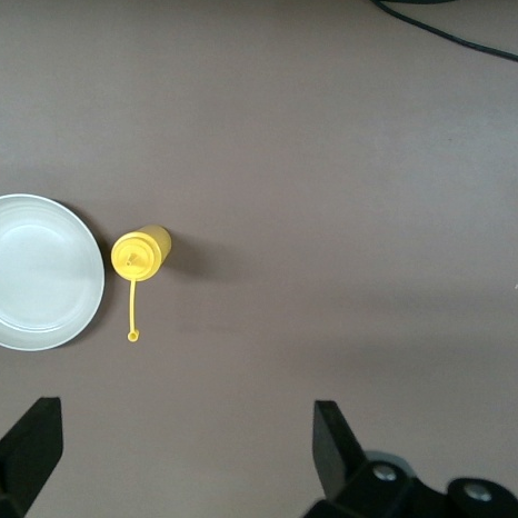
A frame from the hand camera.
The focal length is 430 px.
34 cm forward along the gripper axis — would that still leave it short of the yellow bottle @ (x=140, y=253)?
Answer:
No.
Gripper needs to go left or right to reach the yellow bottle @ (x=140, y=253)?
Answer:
Left.
